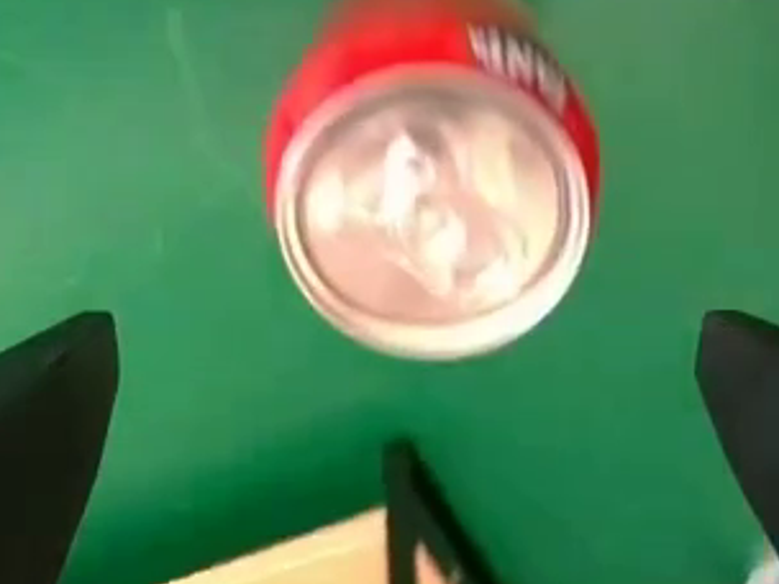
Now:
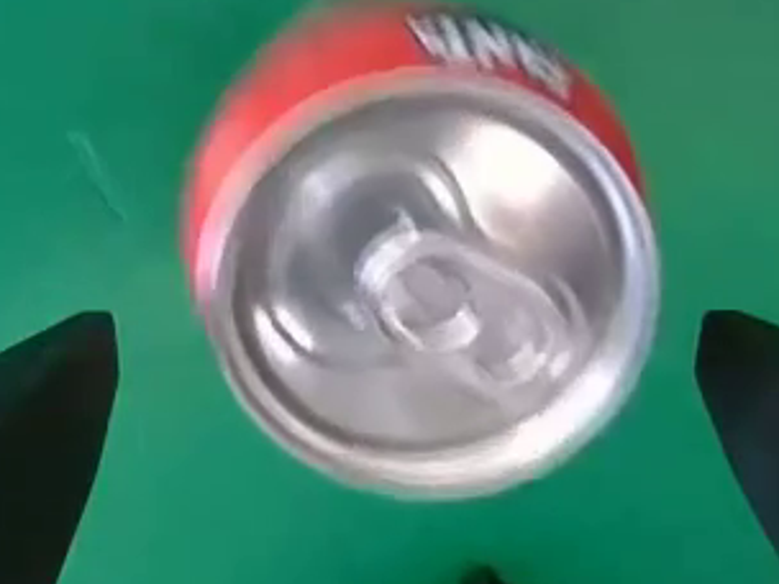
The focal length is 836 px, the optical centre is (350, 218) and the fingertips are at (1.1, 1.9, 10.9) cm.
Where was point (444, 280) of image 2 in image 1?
[438, 207]
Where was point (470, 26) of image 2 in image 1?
[509, 42]
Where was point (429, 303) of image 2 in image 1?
[424, 220]
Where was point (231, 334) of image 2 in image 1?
[291, 203]
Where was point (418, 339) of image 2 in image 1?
[411, 243]
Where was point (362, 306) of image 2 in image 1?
[382, 215]
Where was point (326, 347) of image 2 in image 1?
[349, 233]
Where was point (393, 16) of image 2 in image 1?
[456, 18]
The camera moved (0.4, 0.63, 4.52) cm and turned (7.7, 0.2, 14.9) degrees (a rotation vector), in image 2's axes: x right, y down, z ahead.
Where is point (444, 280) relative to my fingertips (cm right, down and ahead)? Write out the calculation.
In image 1: (438, 207)
Lens distortion: small
With the camera's turn undone = (438, 207) rotated by (-7.7, -0.2, -14.9) degrees = (444, 296)
Shift in y = 296 - 280 = 16 px
Pixels from centre = 296 - 218 = 78 px
Depth = (focal length * move down - pixels from centre * move ahead) / shift = (836 * 0.63 - 78 * 4.52) / 16 = (526.68 - 352.56) / 16 = 174.12 / 16 = 10.9 cm
Right of the camera = (x - centre x) * depth / focal length = (444 - 350) * 10.9 / 836 = 1.2 cm
Down from the camera = (y - centre y) * depth / focal length = (280 - 218) * 10.9 / 836 = 0.8 cm
From the fingertips = (right, down, depth) - fingertips = (1.2, 0.8, 10.9) - (1.1, 1.9, 10.9) = (0.1, -1.1, 0.0) cm
Would closing now pinch that exact spot? yes
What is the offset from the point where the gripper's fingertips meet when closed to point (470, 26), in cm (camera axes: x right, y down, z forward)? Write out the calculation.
In image 1: (509, 42)
Lens distortion: small
With the camera's turn undone = (509, 42) rotated by (-7.7, -0.2, -14.9) degrees = (467, 122)
Shift in y = 122 - 26 = 96 px
Pixels from centre = 122 - 218 = -96 px
Depth = (focal length * move down - pixels from centre * move ahead) / shift = (836 * 0.63 - (-96) * 4.52) / 96 = (526.68 - (-433.92)) / 96 = 960.6 / 96 = 10.0 cm
Right of the camera = (x - centre x) * depth / focal length = (470 - 350) * 10.0 / 836 = 1.4 cm
Down from the camera = (y - centre y) * depth / focal length = (26 - 218) * 10.0 / 836 = -2.3 cm
From the fingertips = (right, down, depth) - fingertips = (1.4, -2.3, 10.0) - (1.1, 1.9, 10.9) = (0.3, -4.2, -0.9) cm
Would closing now pinch that exact spot? no
